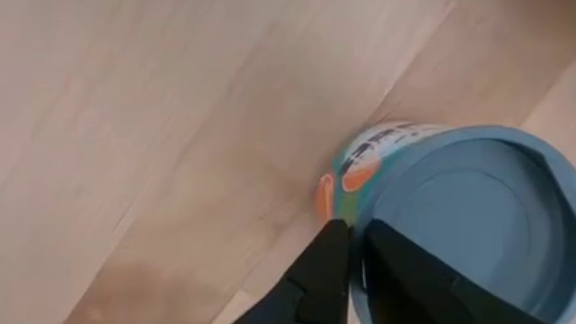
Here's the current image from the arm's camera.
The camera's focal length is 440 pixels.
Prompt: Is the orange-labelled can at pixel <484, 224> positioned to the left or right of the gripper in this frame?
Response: right

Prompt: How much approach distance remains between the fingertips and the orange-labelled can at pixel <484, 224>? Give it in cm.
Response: 1.2

